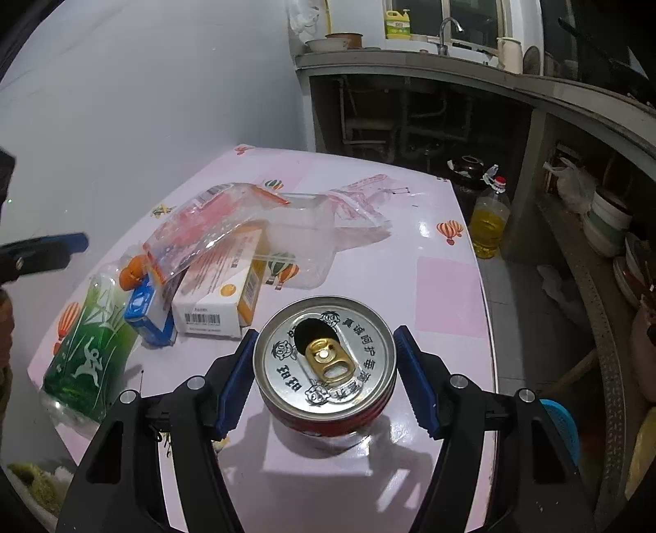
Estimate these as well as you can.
Question: closer one? pixel (x=478, y=205) / pixel (x=363, y=235)
Answer: pixel (x=363, y=235)

Question: At what distance from the camera does pixel (x=402, y=74) appear in centimetres? Leave out the unit.
Answer: 78.3

Question: How far away does pixel (x=313, y=453) sit from the point where this was shot in centimetres? Leave out the unit.
Answer: 13.9

Question: Which is closer to where the photo was taken from, pixel (x=326, y=482) or pixel (x=463, y=399)?
Answer: pixel (x=463, y=399)

Question: How far is pixel (x=365, y=78) from where the picture was taken in centimetres? Leave out the unit.
Answer: 90.6

Question: Measure how far pixel (x=326, y=482) and pixel (x=478, y=205) are from each other. I need it in centimetres. Leave out the unit.
Answer: 104.9

